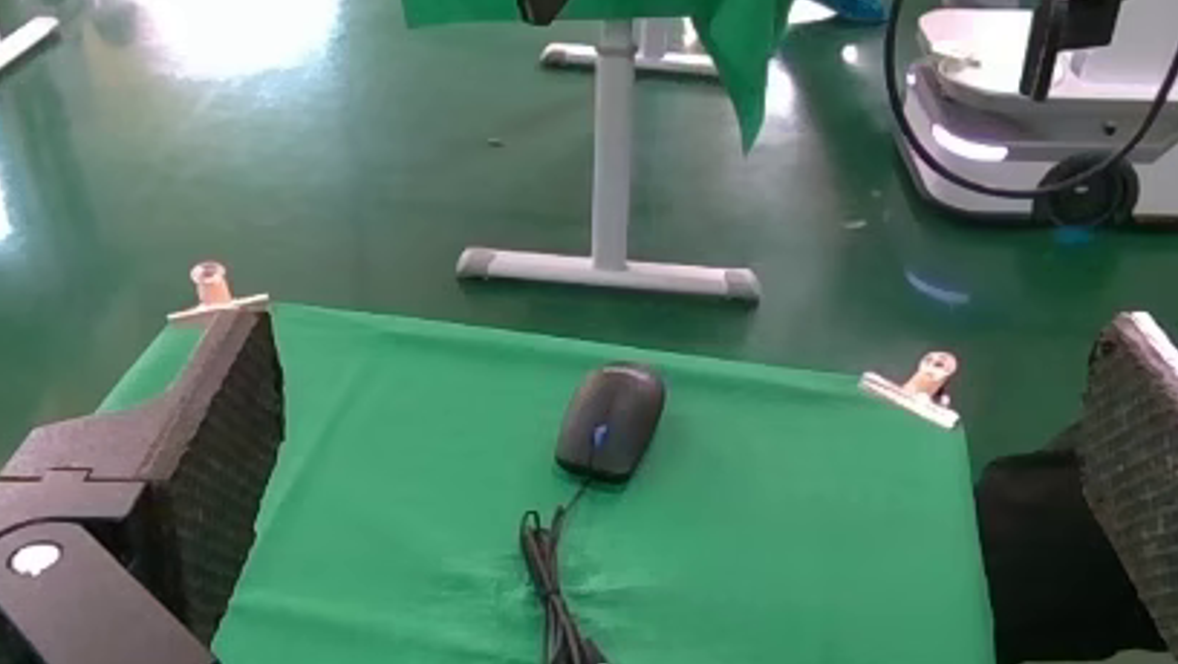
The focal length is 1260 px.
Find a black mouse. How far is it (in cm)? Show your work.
Pixel: (613, 420)
Edge pixels: (567, 406), (654, 435)
Apparent size = √((654 − 567)² + (435 − 406)²) = 92 px
Actual size ≈ 6.1 cm
Depth = focal length × actual size / apparent size = 1260 × 6.1 / 92 = 83.5 cm
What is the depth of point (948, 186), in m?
2.548
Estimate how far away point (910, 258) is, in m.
2.498
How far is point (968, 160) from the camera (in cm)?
251.8
